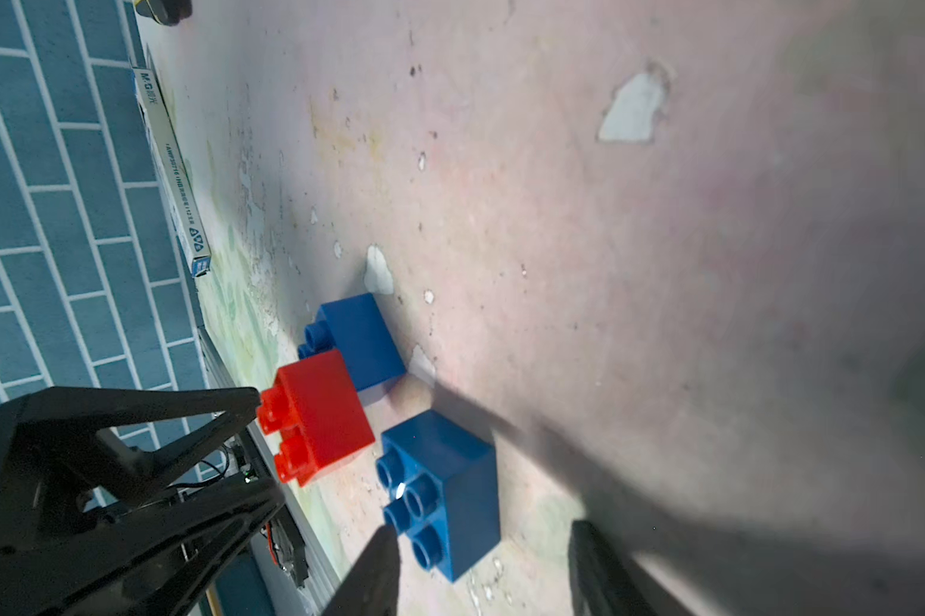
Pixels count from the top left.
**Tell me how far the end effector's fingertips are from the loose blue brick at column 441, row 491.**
12 millimetres

